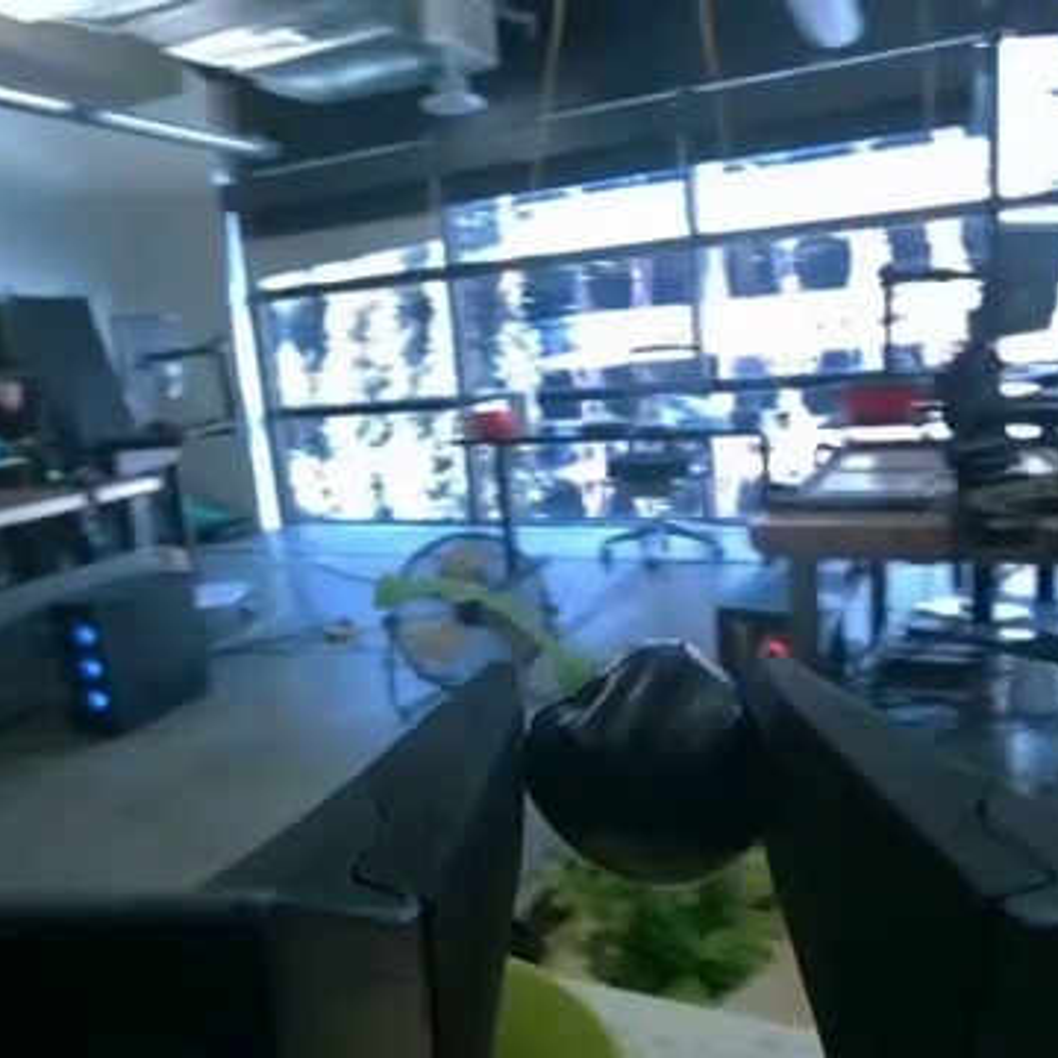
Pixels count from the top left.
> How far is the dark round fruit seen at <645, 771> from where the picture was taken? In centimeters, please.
about 9.2 centimeters
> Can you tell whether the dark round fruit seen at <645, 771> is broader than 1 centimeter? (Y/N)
Y
